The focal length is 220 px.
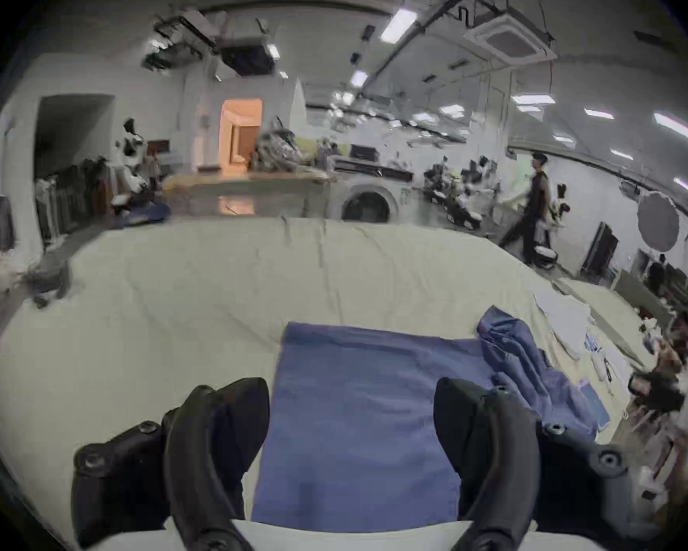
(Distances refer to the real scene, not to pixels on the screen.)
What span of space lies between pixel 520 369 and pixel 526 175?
5585mm

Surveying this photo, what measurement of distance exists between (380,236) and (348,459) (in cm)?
76.9

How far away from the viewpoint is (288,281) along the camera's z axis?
19.62 inches

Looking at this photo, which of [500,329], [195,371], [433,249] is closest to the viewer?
[195,371]

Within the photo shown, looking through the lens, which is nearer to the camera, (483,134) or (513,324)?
(513,324)

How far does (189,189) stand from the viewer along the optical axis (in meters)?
0.741

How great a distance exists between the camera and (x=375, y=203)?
1522 millimetres

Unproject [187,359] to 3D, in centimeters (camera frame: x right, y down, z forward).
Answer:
(-24.1, 12.7, 27.2)

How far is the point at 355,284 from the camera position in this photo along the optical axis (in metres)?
0.532

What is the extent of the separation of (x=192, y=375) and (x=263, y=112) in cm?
653.7

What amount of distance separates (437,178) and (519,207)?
9.629ft

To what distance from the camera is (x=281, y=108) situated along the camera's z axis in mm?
4670

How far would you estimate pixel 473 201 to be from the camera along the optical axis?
3.890 m

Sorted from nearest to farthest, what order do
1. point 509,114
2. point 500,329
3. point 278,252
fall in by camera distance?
point 500,329 < point 278,252 < point 509,114

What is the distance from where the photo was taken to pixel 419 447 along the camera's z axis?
21.9 cm

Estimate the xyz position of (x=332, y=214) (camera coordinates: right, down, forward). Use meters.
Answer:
(-0.084, -0.424, 1.516)

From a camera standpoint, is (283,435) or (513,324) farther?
(513,324)

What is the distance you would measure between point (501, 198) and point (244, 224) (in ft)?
17.365

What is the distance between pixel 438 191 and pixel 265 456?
7.179m

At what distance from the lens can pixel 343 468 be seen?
0.631ft

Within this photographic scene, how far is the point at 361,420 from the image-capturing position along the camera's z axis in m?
0.252

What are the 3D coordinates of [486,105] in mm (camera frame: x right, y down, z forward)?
(4064, -4935, 4271)

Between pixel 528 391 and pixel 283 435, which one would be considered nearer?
pixel 283 435
